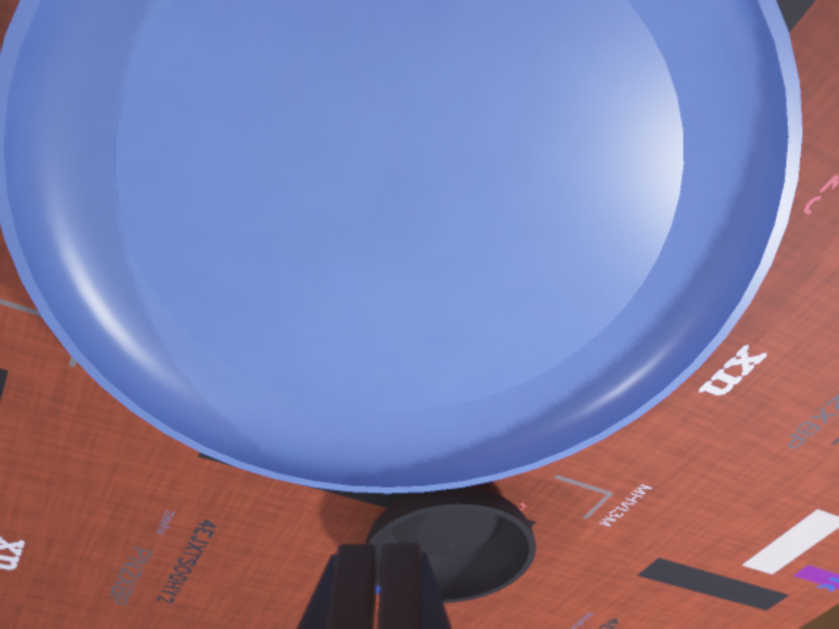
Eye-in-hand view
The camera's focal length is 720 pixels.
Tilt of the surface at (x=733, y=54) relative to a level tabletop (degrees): 36
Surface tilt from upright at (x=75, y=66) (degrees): 61
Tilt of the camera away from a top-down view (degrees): 39
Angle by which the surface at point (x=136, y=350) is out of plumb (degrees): 54
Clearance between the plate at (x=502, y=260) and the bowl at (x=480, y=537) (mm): 14
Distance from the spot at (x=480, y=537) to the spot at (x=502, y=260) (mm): 180
